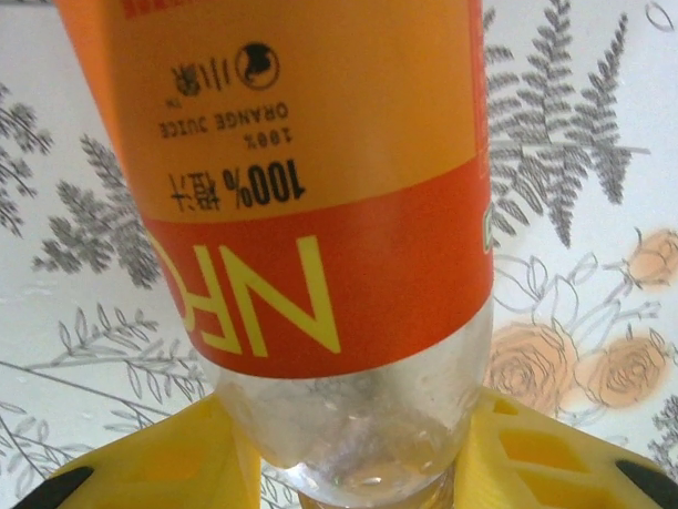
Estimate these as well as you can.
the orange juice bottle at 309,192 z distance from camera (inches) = 2
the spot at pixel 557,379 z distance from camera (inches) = 5
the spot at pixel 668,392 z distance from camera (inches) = 6
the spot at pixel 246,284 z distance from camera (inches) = 2
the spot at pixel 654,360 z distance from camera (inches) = 6
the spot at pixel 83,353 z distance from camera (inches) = 4
